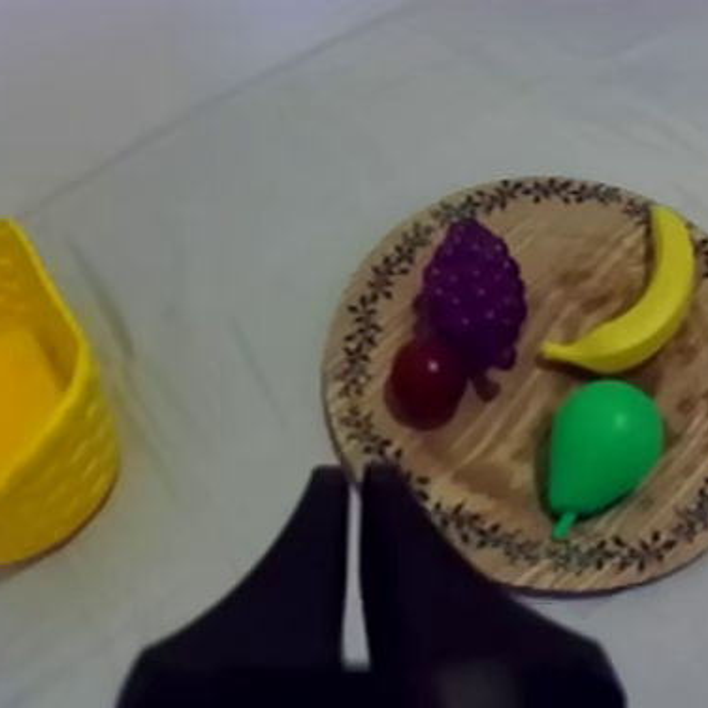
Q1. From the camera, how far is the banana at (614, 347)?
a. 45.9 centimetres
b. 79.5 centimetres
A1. a

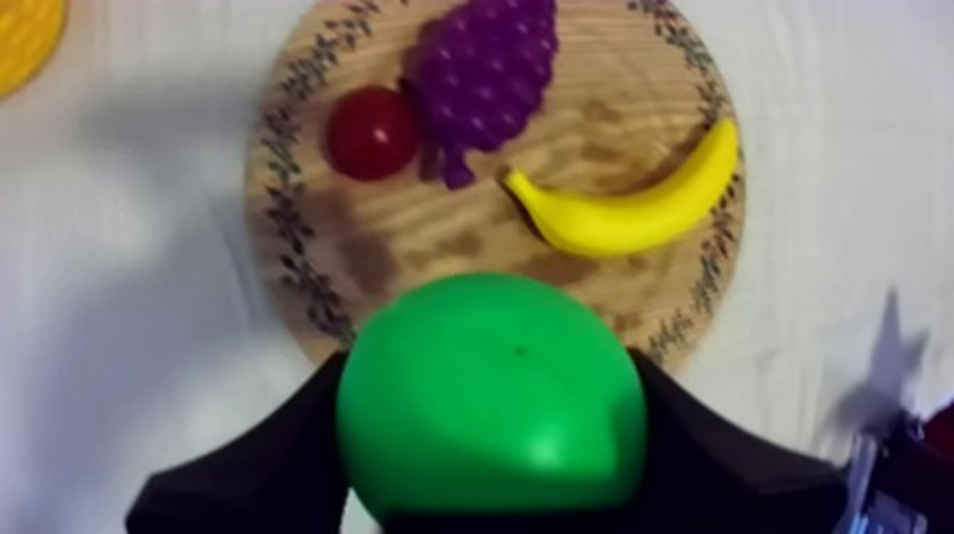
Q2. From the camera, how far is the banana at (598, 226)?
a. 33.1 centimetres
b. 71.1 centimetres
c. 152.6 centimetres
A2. a

